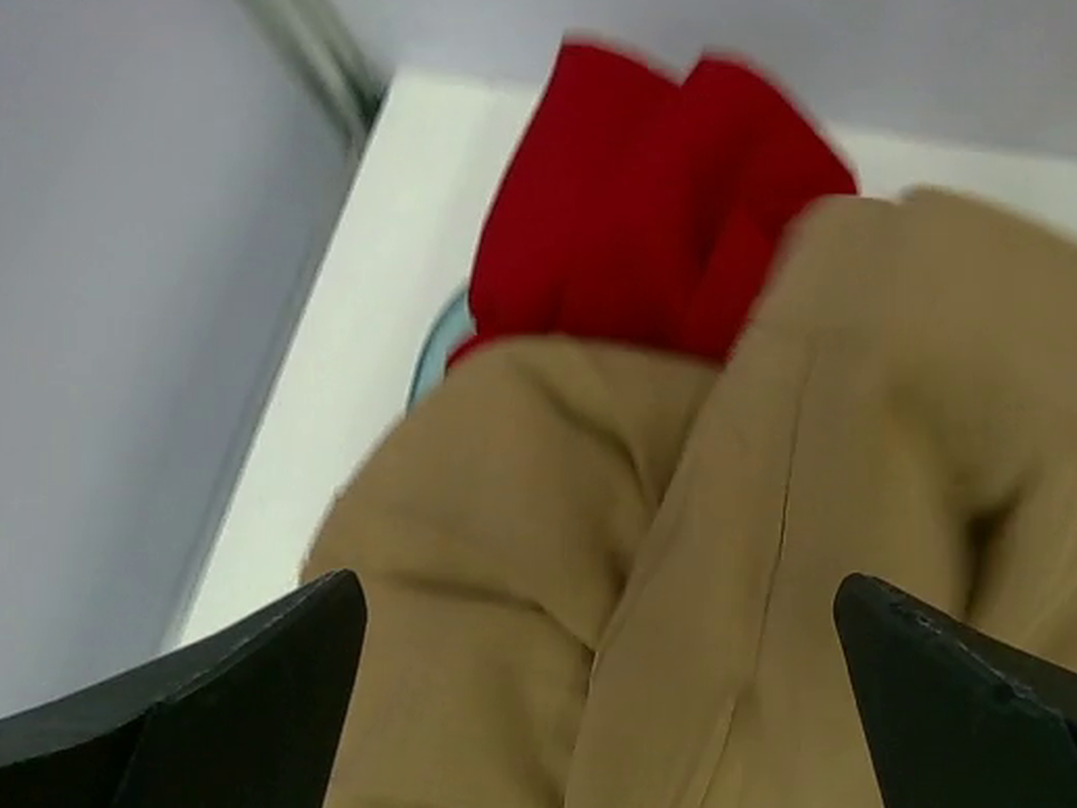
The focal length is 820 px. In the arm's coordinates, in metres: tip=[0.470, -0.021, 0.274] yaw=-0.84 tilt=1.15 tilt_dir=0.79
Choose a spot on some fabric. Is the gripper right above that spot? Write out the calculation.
Fabric: at (603, 777)
Spot straight below the gripper: (654, 650)
Error right in the picture ≈ -0.016 m
Error up in the picture ≈ -0.038 m
Picture right, in the arm's axes = (cos(yaw), sin(yaw)) = (cos(-0.84), sin(-0.84)) = (0.667, -0.745)
Picture up, in the arm's axes = (-sin(yaw), cos(yaw)) = (0.745, 0.667)
Move = error right * picture right + error up * picture up = -0.016 * (0.667, -0.745) + (-0.038) * (0.745, 0.667) = (-0.039, -0.013) m
Goal = tip + move = (0.470, -0.021) + (-0.039, -0.013) = (0.431, -0.034) m
Distance to move = sqrt((-0.039)^2 + (-0.013)^2) = 0.041 m
Lined up (within 0.02 m)? 0.041 >= 0.02, so no
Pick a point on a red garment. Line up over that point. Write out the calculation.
Red garment: at (648, 194)
Spot straight below the gripper: (654, 650)
Error right in the picture ≈ -0.007 m
Error up in the picture ≈ 0.198 m
Picture right, in the arm's axes = (cos(yaw), sin(yaw)) = (cos(-0.84), sin(-0.84)) = (0.667, -0.745)
Picture up, in the arm's axes = (-sin(yaw), cos(yaw)) = (0.745, 0.667)
Move = error right * picture right + error up * picture up = -0.007 * (0.667, -0.745) + 0.198 * (0.745, 0.667) = (0.143, 0.137) m
Goal = tip + move = (0.470, -0.021) + (0.143, 0.137) = (0.613, 0.116) m
Distance to move = sqrt(0.143^2 + 0.137^2) = 0.198 m
Lined up before the move (within 0.02 m)? 0.198 >= 0.02, so no
